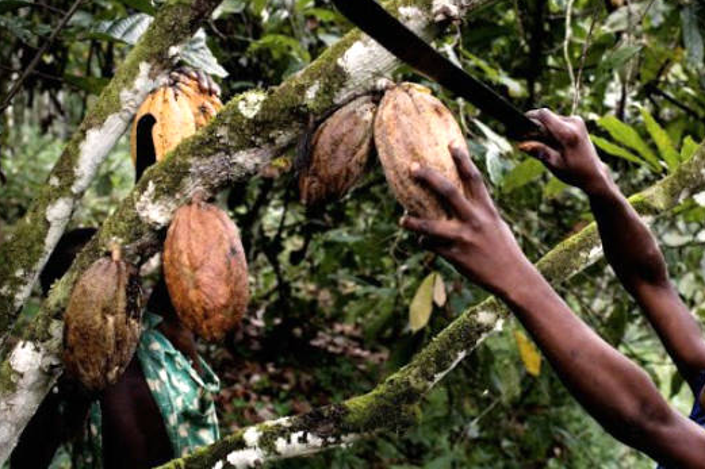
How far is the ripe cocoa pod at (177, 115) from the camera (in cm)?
101.1
